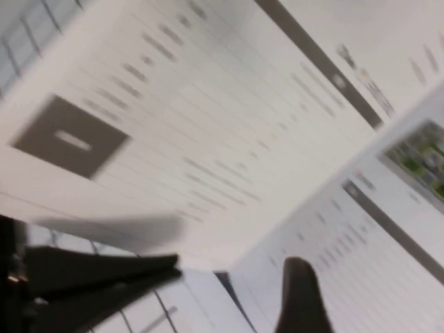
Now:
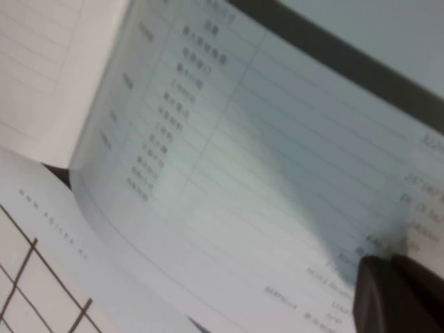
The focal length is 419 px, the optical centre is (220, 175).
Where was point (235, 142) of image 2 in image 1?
[353, 277]
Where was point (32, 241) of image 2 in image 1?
[167, 308]
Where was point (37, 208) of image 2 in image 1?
[183, 286]
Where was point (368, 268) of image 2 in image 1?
on the gripper
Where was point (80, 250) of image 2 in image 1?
[208, 321]
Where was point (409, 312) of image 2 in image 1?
on the gripper
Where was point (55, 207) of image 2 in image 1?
[200, 288]
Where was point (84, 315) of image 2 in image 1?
out of view
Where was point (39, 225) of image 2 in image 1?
[180, 298]
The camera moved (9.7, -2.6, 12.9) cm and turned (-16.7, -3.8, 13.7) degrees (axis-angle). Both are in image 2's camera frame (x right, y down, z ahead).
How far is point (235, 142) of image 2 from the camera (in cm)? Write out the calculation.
Match in image 1: (353, 277)
Lens distortion: small
Without the rotation = (353, 277) rotated by (16.7, 3.8, -13.7) degrees = (388, 117)
Shift in x = 388 − 235 = 153 px
Pixels from centre = 388 − 220 = 168 px
Depth = (focal length × move right − pixels from centre × move ahead) / shift = (419 × 9.7 − 168 × 12.9) / 153 = (4064.3 − 2167.2) / 153 = 1897.1 / 153 = 12.4 cm
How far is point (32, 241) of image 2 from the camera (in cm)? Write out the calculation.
Match in image 1: (167, 308)
Lens distortion: small
Without the rotation = (167, 308) rotated by (16.7, 3.8, -13.7) degrees = (214, 187)
Shift in x = 214 − 32 = 182 px
Pixels from centre = 214 − 220 = -6 px
Depth = (focal length × move right − pixels from centre × move ahead) / shift = (419 × 9.7 − (-6) × 12.9) / 182 = (4064.3 − (-77.4)) / 182 = 4141.7 / 182 = 22.8 cm
